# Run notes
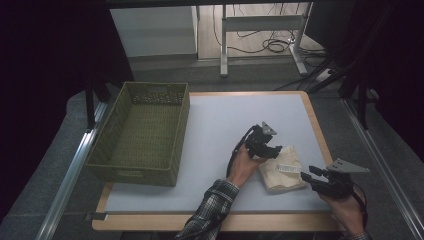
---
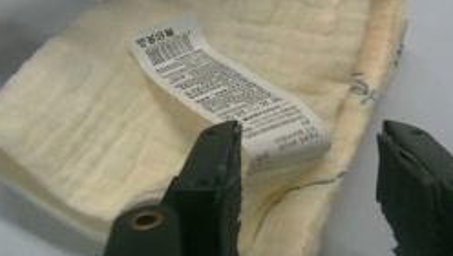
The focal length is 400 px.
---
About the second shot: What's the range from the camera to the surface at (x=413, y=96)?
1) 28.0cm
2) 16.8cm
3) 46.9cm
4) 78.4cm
2
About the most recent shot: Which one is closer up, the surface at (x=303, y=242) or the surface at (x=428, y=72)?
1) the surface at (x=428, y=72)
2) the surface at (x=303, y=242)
2
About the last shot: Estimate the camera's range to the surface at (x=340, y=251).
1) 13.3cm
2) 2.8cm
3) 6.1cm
1
